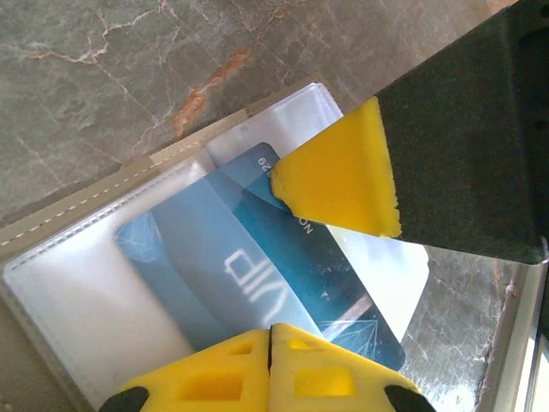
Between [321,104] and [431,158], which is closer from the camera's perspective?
[431,158]

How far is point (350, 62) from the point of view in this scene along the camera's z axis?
0.198 m

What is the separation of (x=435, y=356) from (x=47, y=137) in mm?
174

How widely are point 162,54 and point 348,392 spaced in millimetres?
108

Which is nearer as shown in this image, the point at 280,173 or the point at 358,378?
the point at 358,378

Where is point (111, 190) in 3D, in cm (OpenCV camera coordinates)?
(-4.1, -0.4, 9.2)

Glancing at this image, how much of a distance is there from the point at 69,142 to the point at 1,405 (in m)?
0.057

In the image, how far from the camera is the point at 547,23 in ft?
0.280

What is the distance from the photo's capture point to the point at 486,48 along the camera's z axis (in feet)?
0.271

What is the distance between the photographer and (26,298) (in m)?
0.072

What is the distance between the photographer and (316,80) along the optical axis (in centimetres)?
17.1

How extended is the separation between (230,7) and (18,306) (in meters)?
0.127

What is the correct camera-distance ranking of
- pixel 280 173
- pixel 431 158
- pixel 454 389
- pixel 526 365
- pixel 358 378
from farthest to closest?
pixel 526 365 > pixel 454 389 > pixel 280 173 > pixel 431 158 > pixel 358 378

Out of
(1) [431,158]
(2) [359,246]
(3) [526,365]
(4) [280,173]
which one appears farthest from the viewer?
(3) [526,365]

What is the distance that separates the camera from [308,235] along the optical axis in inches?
4.54

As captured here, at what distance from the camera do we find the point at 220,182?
0.339 feet

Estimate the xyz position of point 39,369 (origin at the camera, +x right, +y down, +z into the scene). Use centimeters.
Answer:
(-4.7, 3.3, 7.2)

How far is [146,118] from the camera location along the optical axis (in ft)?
0.348

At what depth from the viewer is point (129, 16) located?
113 mm

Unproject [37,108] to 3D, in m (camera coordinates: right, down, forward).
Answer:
(-0.057, -0.023, 0.087)

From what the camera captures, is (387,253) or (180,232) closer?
(180,232)

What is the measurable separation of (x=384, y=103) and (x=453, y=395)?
0.491ft

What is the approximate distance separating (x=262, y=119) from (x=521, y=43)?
77 mm
